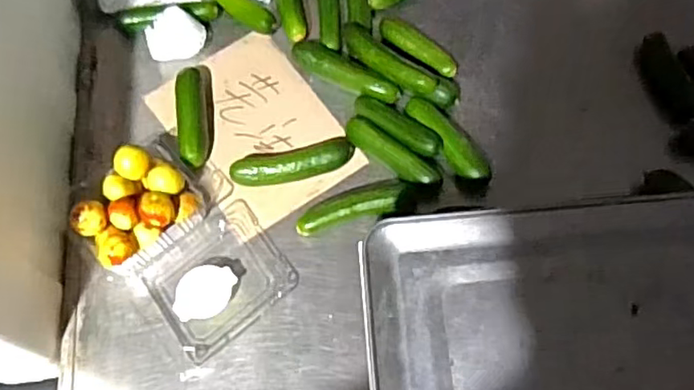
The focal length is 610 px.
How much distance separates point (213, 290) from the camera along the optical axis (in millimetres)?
591

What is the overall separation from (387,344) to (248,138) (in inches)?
12.53

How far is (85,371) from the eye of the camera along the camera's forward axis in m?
0.58

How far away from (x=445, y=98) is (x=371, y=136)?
0.10 m

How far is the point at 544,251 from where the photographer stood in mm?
499

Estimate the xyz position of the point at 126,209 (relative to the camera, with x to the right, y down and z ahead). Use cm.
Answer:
(-21.9, 1.5, 60.6)

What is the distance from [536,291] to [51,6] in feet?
1.99

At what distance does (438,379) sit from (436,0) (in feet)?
1.60

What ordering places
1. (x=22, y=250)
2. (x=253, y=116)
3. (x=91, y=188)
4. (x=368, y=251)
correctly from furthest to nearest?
(x=253, y=116), (x=91, y=188), (x=22, y=250), (x=368, y=251)

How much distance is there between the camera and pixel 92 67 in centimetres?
74.4

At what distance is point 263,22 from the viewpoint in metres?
0.74

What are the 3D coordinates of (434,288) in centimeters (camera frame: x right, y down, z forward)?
(7.1, 7.6, 49.4)

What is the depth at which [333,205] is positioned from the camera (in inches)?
25.01

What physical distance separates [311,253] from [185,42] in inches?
12.11

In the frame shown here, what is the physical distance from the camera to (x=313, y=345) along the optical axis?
0.58 meters

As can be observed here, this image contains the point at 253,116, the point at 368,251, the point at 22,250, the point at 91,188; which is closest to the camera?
the point at 368,251

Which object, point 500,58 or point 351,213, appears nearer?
point 351,213

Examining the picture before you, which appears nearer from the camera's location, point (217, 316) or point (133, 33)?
point (217, 316)

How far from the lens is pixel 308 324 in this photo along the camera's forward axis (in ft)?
1.94

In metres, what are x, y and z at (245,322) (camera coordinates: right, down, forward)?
(-0.099, 0.125, 0.594)

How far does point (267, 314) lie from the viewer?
1.960 ft

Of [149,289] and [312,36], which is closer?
[149,289]

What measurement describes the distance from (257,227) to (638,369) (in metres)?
0.38
